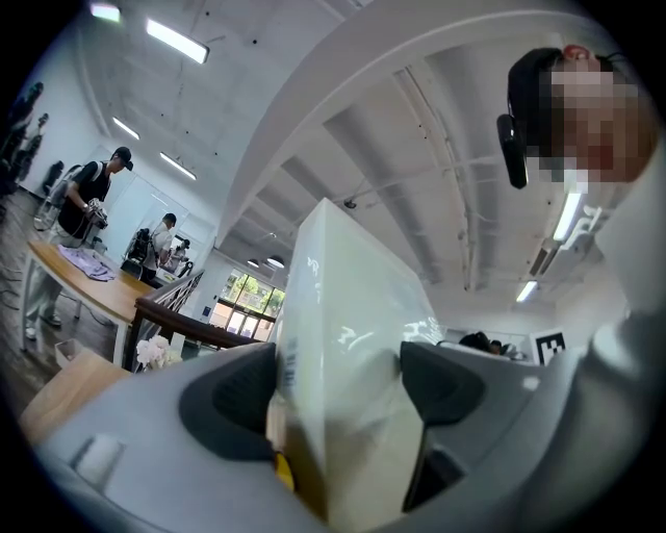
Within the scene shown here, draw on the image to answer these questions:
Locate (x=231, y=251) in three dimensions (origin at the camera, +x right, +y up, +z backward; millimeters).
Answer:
(-4468, 648, -5987)

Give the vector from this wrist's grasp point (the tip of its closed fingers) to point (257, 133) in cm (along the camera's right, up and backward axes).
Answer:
(-54.0, 95.5, -70.1)

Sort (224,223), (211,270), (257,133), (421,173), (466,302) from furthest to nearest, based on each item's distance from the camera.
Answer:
(211,270) > (466,302) > (224,223) > (421,173) > (257,133)

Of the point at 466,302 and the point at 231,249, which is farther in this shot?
the point at 231,249

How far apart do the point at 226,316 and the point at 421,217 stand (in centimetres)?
794.8

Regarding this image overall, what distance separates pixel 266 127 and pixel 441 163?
2.008 meters

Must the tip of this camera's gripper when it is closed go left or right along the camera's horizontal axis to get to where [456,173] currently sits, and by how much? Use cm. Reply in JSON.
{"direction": "right", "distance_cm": 156.5}

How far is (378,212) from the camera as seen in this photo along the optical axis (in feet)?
10.596

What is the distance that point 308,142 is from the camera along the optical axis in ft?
7.202

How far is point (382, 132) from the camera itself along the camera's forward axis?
5.493ft

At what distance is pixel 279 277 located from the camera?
257.64 inches

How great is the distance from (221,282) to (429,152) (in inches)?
304.28

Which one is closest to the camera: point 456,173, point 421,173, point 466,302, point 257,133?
point 257,133

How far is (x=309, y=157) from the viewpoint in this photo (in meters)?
2.500

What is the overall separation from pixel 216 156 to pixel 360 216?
12.569 feet

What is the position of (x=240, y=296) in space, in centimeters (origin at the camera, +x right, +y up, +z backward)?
(-430.2, -134.0, -641.5)

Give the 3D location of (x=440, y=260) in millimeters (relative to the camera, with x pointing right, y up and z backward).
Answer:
(2828, 157, -3809)

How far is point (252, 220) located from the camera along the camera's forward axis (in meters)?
4.656

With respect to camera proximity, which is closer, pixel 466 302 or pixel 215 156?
pixel 215 156

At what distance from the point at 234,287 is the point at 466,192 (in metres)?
8.079

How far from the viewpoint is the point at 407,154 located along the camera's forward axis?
5.993 feet

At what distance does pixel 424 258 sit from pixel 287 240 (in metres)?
4.404

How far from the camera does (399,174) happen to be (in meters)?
2.185

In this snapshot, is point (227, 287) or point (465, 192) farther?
point (227, 287)

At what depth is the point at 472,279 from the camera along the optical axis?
3.570 metres

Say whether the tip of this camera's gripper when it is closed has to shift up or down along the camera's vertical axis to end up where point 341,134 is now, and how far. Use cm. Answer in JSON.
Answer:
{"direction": "up", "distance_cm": 195.2}

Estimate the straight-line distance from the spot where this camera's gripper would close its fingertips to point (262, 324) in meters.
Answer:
8.125
